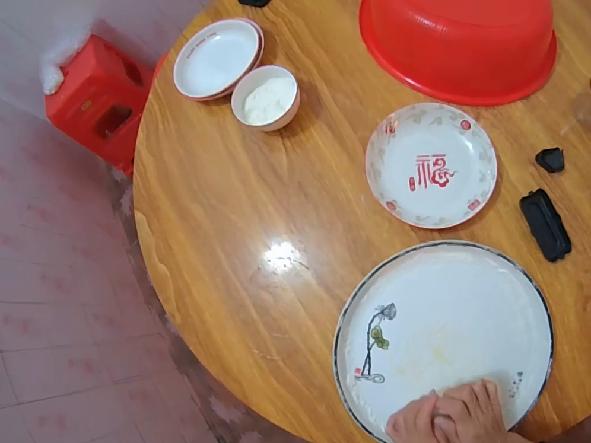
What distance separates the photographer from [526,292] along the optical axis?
1.507 feet

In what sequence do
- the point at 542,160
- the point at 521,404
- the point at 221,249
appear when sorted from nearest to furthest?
the point at 521,404 < the point at 542,160 < the point at 221,249

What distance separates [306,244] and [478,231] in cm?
27.7

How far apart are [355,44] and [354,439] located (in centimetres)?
70.7

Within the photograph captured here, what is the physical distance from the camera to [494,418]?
1.213 feet

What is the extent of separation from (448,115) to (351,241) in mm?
263

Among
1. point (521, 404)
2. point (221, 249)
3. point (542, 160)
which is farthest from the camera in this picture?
point (221, 249)

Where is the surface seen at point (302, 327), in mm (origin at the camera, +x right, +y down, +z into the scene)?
(9, 171, 575)

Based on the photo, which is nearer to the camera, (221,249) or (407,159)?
(407,159)

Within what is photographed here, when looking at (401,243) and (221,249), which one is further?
(221,249)

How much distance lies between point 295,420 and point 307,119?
52.1 cm

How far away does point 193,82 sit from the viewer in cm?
67.7

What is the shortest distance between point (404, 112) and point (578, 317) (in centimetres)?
44.9

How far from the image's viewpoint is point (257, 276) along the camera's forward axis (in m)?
0.607

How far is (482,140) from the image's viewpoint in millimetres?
513

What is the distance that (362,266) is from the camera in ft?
1.837

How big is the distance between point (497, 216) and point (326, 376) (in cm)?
38.0

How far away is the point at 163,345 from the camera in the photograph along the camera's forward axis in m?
1.448

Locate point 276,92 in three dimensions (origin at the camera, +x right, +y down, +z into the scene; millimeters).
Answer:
(-37, -224, 612)

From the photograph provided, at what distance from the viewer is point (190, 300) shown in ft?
2.100

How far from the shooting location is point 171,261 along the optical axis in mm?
663

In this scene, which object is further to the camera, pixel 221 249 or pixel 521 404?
pixel 221 249

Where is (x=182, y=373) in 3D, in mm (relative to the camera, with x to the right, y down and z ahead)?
(-490, 616, 1384)
